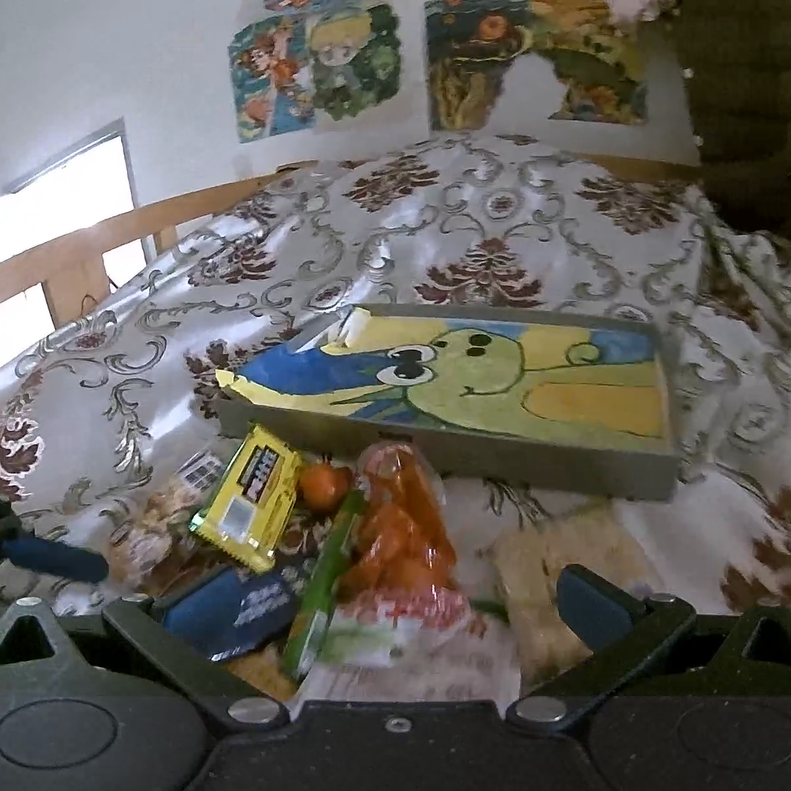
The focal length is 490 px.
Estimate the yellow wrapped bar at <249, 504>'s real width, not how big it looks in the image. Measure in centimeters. 5.0cm
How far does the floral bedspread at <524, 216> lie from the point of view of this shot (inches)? 25.7in
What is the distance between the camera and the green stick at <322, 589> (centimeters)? 25.6cm
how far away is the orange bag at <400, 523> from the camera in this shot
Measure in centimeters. 26.8cm
